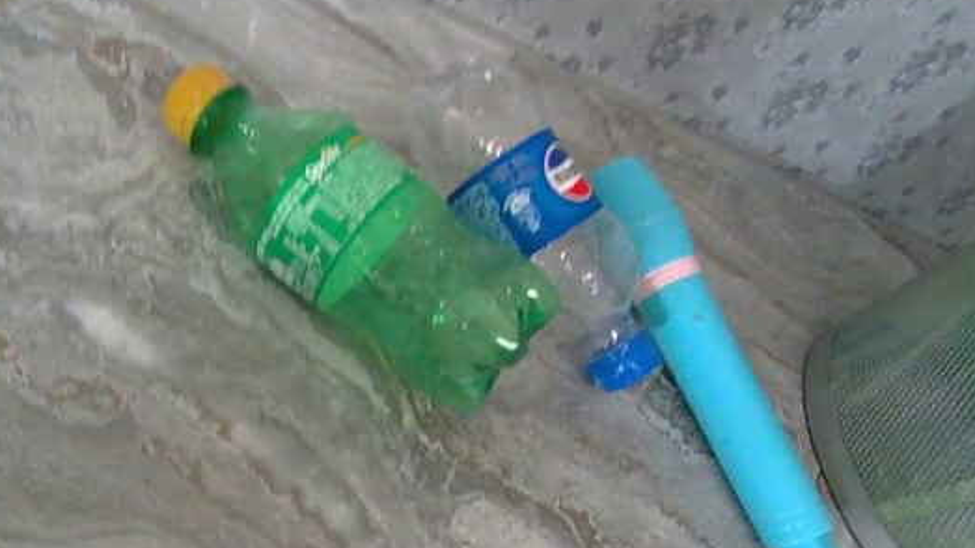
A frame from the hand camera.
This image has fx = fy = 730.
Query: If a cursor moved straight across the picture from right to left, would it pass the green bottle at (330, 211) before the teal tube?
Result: No
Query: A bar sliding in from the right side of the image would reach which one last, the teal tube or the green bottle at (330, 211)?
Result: The green bottle
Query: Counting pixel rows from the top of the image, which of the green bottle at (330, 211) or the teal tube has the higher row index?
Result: The teal tube
